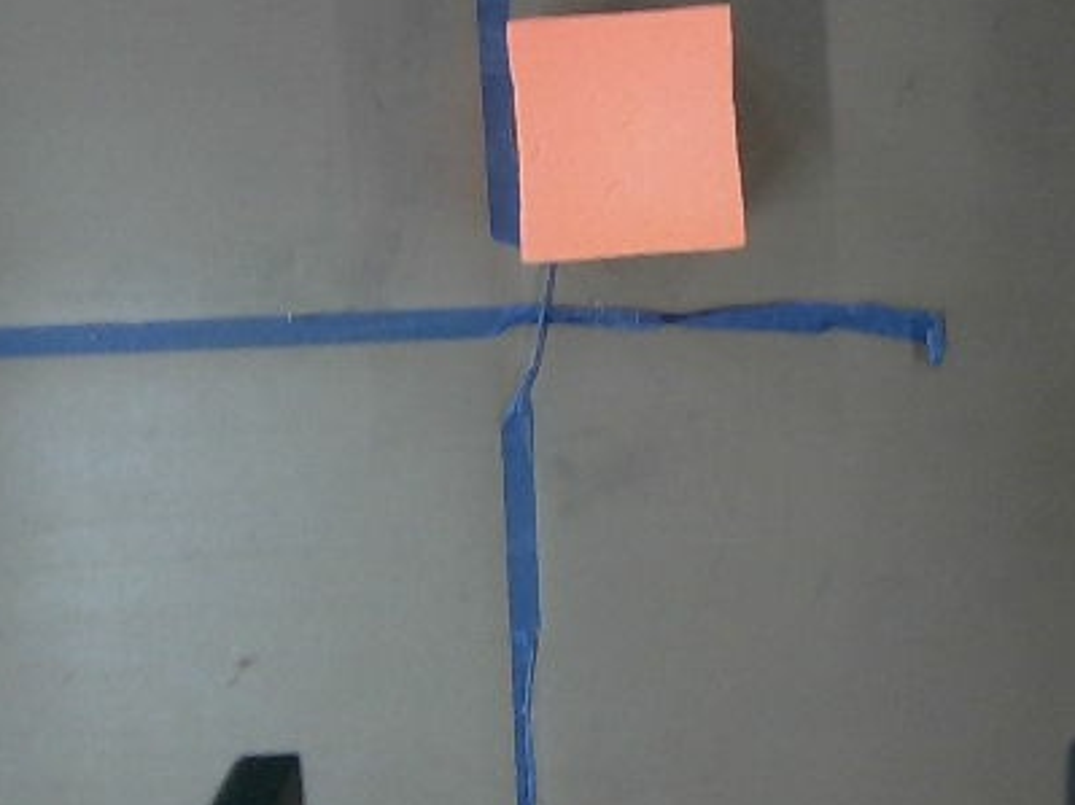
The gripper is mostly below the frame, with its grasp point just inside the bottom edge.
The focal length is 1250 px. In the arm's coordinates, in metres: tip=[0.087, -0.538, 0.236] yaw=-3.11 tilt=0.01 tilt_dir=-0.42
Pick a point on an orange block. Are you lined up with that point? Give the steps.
Orange block: pixel (623, 95)
Going straight down, the gripper lands at: (636, 433)
Gap right in the picture ≈ -0.003 m
Gap up in the picture ≈ 0.101 m
Picture right, in the arm's axes = (cos(yaw), sin(yaw)) = (cos(-3.11), sin(-3.11)) = (-1.000, -0.032)
Picture up, in the arm's axes = (-sin(yaw), cos(yaw)) = (0.032, -1.000)
Move = gap right × picture right + gap up × picture up = -0.003 × (-1.000, -0.032) + 0.101 × (0.032, -1.000) = (0.006, -0.101) m
Target = tip + move = (0.087, -0.538) + (0.006, -0.101) = (0.093, -0.639) m
Length of the move = √(0.006² + (-0.101)²) = 0.101 m
Lined up (within 0.02 m)? 0.101 ≥ 0.02, so no
